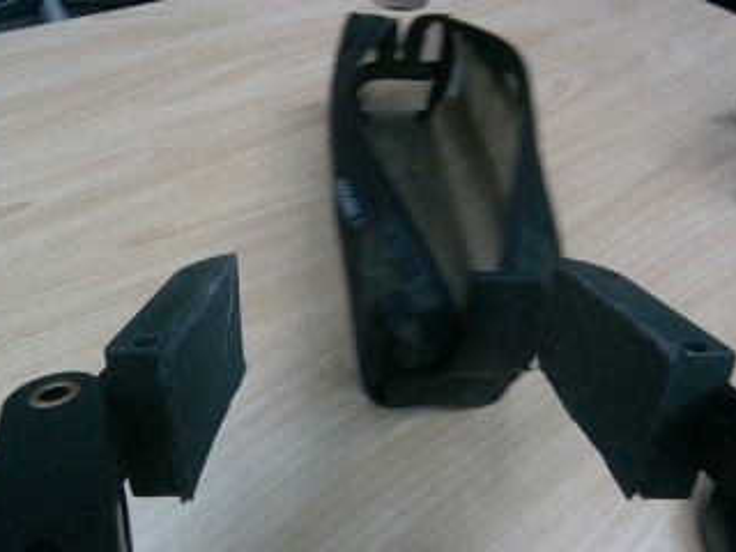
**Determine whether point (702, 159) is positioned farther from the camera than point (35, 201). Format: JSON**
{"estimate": true}

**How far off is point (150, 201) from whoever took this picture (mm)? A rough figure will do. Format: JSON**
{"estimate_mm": 255}

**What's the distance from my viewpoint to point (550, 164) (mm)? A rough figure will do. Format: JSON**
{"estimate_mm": 296}

